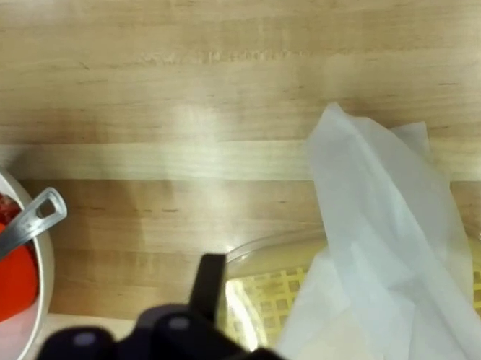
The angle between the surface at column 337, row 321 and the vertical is 78 degrees.
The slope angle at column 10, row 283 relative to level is 80 degrees.
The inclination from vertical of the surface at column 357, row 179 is 52 degrees.
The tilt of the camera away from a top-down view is 19 degrees.
